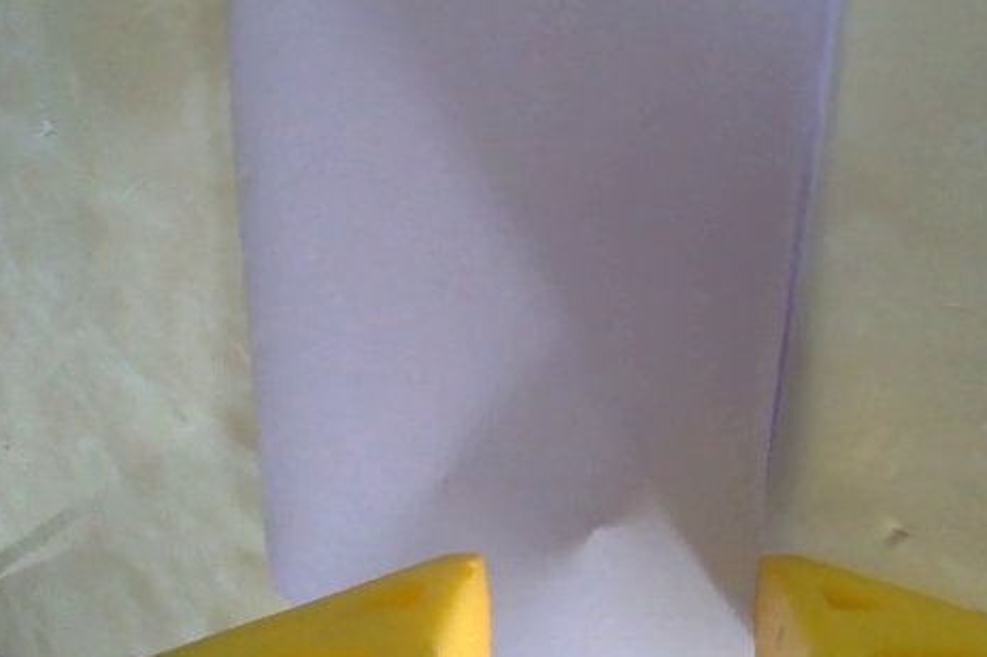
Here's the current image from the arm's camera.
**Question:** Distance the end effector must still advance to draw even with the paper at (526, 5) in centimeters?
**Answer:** 3.5 cm.

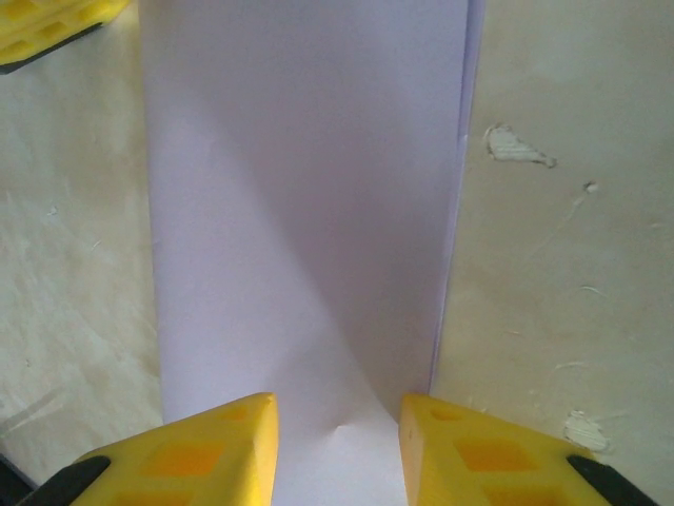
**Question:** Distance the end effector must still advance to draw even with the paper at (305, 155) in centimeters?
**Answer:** 3.0 cm.

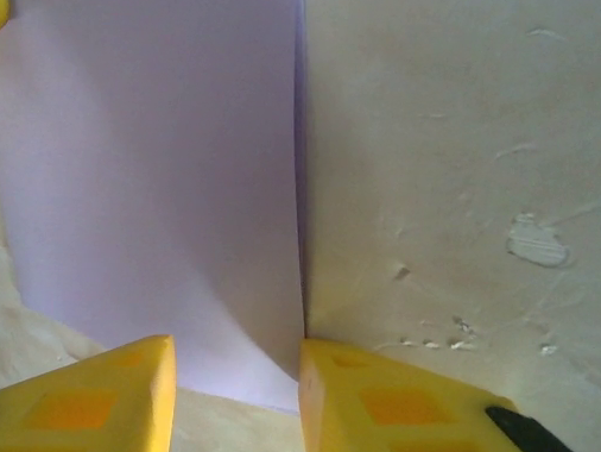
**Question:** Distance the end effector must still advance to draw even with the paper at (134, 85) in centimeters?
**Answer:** 2.6 cm.

